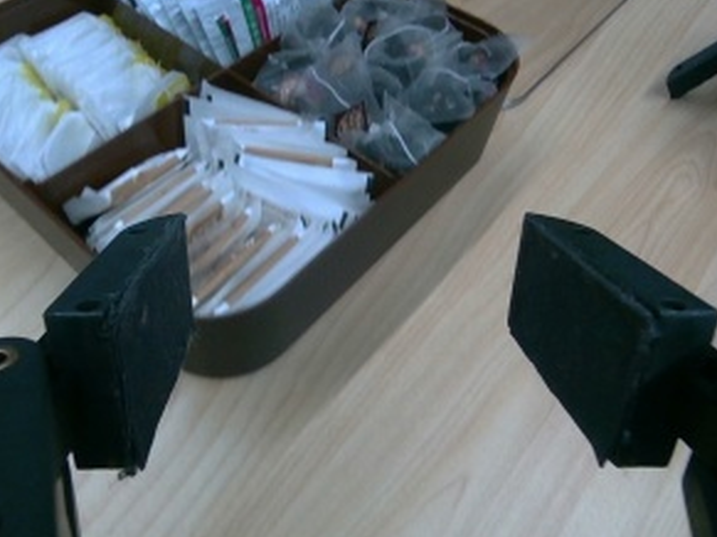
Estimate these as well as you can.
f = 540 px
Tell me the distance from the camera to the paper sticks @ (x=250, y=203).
24.2 centimetres
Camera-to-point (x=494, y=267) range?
29.9 centimetres
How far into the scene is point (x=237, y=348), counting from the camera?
22.3 centimetres
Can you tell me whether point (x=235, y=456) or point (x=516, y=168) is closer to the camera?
point (x=235, y=456)
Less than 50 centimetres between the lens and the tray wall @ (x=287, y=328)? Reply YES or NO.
YES
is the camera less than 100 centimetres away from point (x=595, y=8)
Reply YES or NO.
YES
